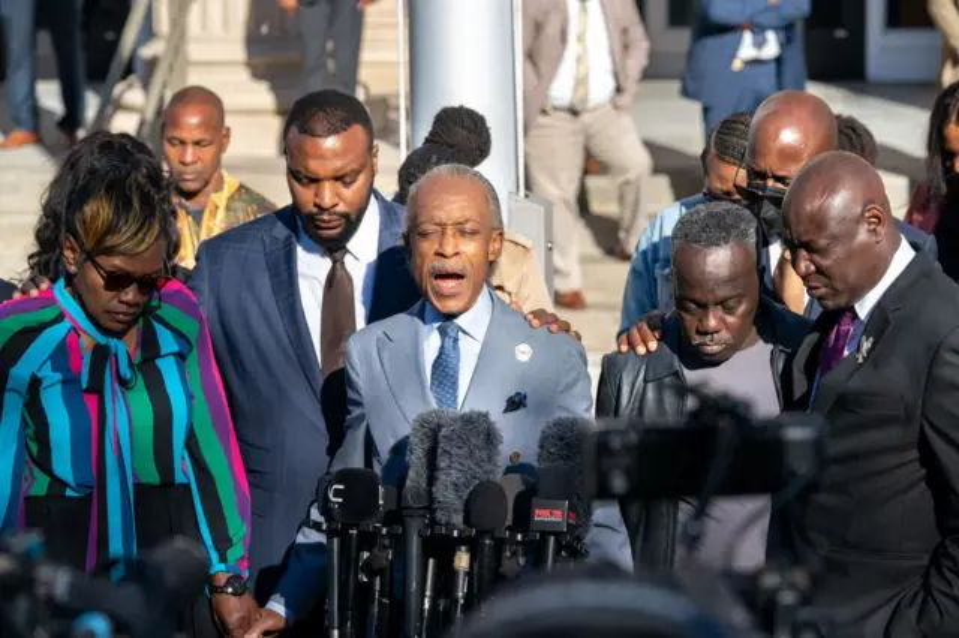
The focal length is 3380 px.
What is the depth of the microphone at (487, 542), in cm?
741.9
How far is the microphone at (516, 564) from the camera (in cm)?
749.3
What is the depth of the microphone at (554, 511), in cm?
741.9
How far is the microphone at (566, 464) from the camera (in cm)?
768.6
